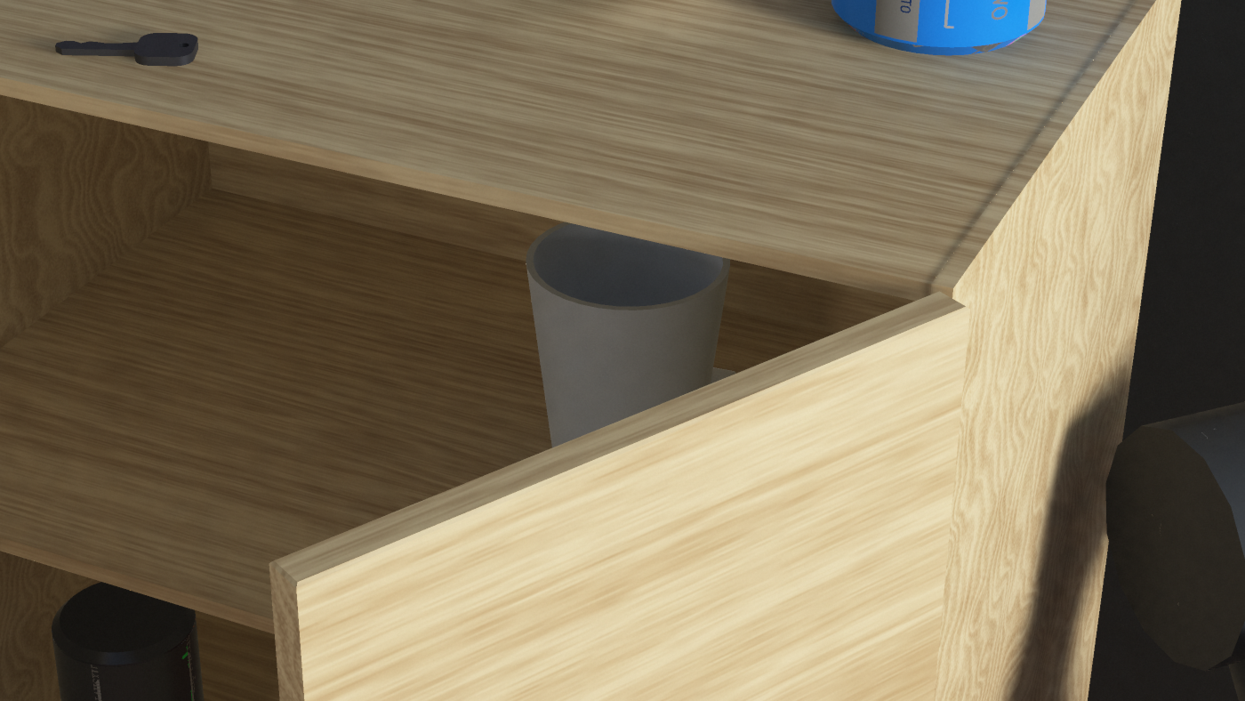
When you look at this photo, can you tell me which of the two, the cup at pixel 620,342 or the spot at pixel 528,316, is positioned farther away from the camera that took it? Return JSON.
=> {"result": "spot at pixel 528,316"}
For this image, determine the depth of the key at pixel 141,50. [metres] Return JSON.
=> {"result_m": 0.93}
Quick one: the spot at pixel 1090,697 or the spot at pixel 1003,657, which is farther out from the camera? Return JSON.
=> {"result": "spot at pixel 1090,697"}
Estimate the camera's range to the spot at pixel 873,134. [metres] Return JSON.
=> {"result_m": 0.88}
